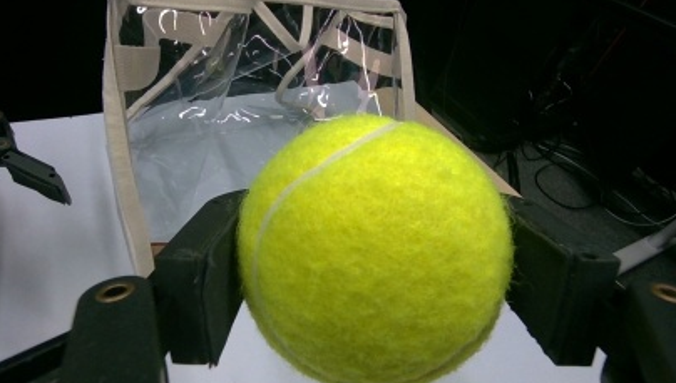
Of the point at (526, 176) and the ball seen at (377, 251), which has the smaller depth? The ball seen at (377, 251)
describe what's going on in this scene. a bright yellow tennis ball sits between the black jaws of a gripper, right up close to the camera. behind it there's a clear plastic bag with beige trim on a white surface. the background is dark, with some loose cables on the floor to the right.
Say the depth of the point at (532, 106). I need it in cm. 163.1 centimetres
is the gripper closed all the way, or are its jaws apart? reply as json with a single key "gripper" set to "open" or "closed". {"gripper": "open"}
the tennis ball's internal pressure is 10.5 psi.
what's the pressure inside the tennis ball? the tennis ball's internal pressure is 10.5 psi.
Compute the depth difference, the point at (613, 32) minus the point at (450, 265). I need it in cm. 147.6 centimetres
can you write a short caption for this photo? a robot gripper holds a fuzzy yellow tennis ball in front of a clear plastic bag.
